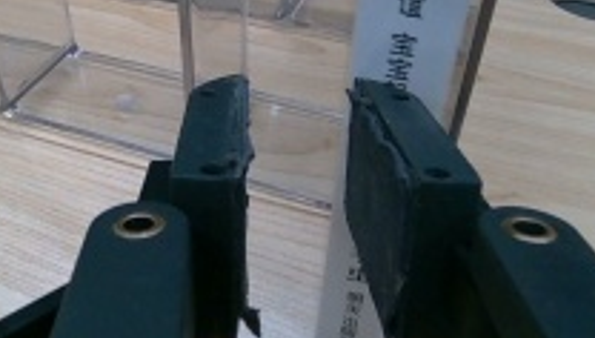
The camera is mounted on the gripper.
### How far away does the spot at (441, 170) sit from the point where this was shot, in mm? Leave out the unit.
79

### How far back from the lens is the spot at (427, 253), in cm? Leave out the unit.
8.0

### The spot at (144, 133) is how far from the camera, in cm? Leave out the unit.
23.1

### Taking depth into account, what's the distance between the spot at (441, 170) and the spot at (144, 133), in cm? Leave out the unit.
17.0

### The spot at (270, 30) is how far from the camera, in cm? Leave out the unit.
28.5

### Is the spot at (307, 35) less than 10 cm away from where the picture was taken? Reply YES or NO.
NO

